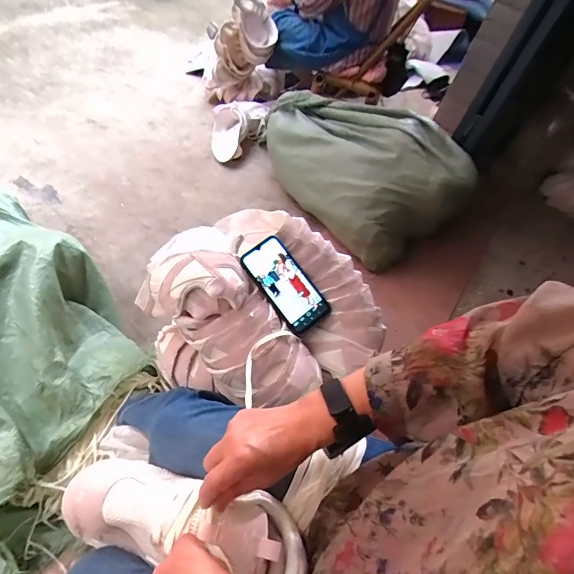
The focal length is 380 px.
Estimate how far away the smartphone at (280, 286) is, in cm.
62.9
